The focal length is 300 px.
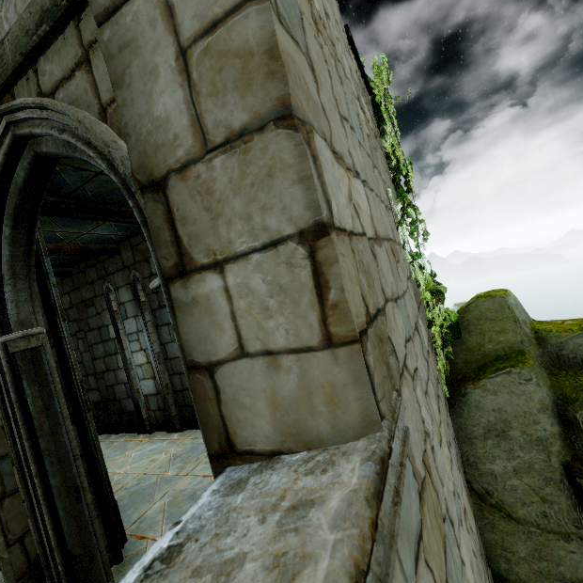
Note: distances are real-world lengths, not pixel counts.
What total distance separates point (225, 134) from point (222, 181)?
0.50 feet

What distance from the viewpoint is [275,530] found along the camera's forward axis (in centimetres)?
68

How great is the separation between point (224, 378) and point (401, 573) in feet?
2.44

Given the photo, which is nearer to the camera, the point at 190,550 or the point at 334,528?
the point at 334,528

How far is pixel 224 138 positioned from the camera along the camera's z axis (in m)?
1.01

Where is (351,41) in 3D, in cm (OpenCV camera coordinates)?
(70, -293, 354)

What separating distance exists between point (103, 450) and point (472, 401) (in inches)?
284

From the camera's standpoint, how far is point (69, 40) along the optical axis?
179 centimetres

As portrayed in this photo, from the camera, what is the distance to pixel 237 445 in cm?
112

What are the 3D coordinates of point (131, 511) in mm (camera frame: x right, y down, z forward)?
(-2138, 2931, 4009)

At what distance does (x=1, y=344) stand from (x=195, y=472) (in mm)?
3236

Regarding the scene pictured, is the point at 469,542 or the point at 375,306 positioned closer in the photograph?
the point at 375,306

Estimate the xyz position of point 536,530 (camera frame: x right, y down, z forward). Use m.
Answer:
(2.34, 2.29, 2.88)

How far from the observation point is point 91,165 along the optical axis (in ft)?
11.3

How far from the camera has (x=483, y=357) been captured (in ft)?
11.4

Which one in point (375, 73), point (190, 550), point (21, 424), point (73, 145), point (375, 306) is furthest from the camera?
point (375, 73)

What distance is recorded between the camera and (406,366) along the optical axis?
1640mm

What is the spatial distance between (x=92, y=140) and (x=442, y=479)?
2746 millimetres

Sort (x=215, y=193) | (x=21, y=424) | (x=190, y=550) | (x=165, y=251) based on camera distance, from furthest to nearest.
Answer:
1. (x=21, y=424)
2. (x=165, y=251)
3. (x=215, y=193)
4. (x=190, y=550)

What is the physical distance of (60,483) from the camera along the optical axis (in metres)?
2.54

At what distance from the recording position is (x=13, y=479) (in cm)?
273

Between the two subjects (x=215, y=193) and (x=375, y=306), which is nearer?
(x=215, y=193)

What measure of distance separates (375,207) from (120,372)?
728 centimetres
